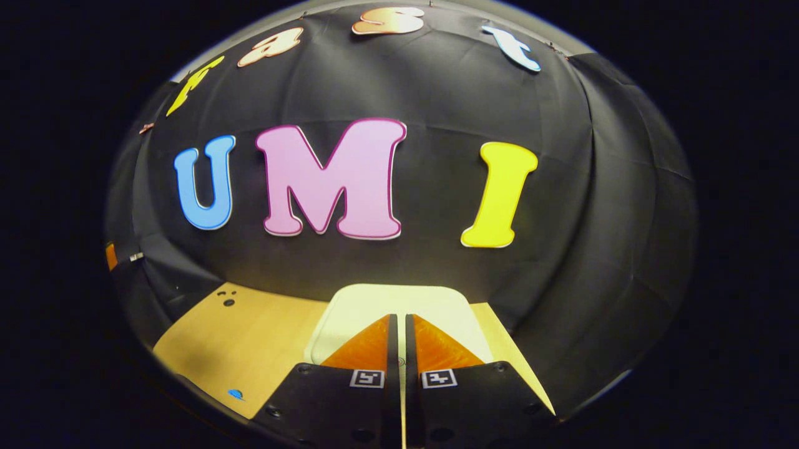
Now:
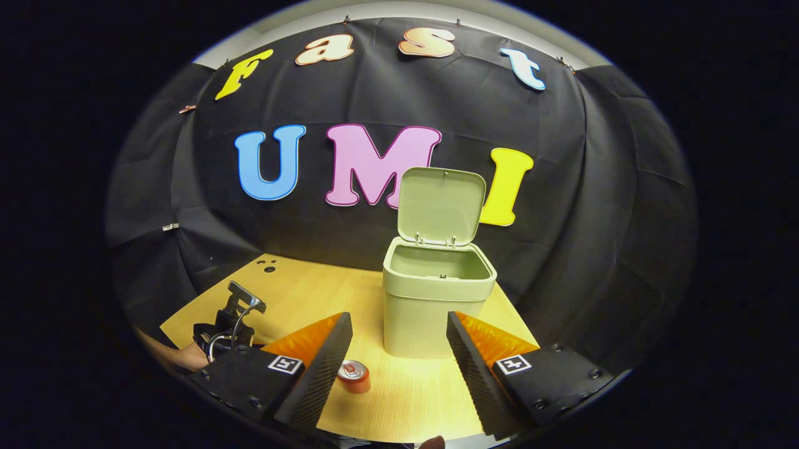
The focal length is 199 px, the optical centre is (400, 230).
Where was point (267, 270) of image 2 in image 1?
[226, 304]
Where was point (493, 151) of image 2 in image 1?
[483, 147]
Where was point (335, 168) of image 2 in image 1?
[269, 187]
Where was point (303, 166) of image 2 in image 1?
[239, 187]
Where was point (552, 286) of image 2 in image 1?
[557, 310]
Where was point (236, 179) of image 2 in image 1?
[179, 206]
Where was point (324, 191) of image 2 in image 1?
[262, 217]
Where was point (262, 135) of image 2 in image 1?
[195, 151]
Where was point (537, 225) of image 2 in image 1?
[540, 240]
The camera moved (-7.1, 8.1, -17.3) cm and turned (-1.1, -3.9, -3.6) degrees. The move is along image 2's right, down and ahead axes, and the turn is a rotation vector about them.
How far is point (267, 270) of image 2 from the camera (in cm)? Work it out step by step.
Match in image 1: (226, 304)
Lens distortion: too large to triangulate
Estimated depth ≈ 72.9 cm
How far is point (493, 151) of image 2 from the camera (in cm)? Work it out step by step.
Match in image 1: (483, 147)
Lens distortion: too large to triangulate
Estimated depth ≈ 53.7 cm
